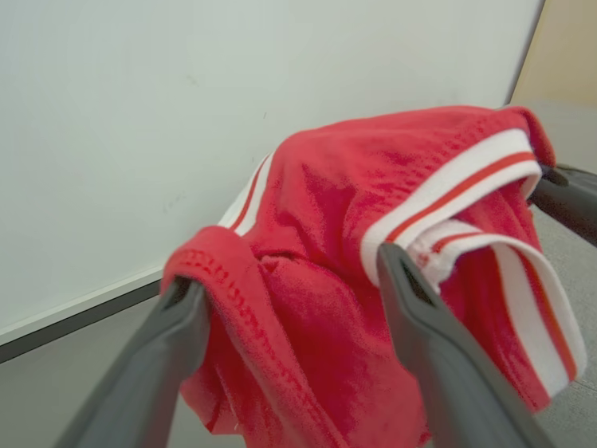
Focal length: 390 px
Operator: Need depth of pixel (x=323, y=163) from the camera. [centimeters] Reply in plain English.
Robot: The camera is 13.7 cm from pixel (x=323, y=163).
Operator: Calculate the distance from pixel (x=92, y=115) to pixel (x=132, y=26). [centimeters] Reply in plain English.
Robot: ~15.0 cm
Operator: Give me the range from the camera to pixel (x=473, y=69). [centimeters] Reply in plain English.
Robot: Estimated at 132.6 cm.
